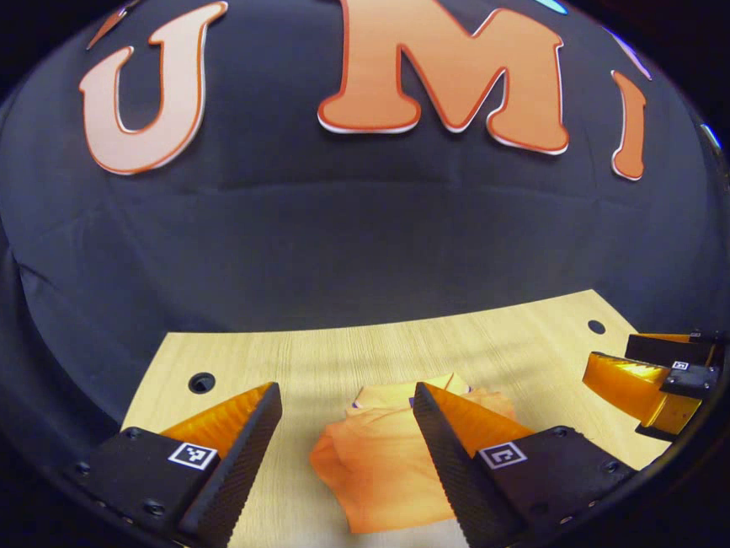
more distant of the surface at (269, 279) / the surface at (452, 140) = The surface at (269, 279)
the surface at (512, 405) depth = 34.0 cm
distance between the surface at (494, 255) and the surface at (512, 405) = 30.2 cm
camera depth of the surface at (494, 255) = 45.6 cm
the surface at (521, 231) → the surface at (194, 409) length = 68.3 cm
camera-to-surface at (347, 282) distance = 45.0 cm
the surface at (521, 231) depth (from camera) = 42.6 cm
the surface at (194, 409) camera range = 34.1 cm
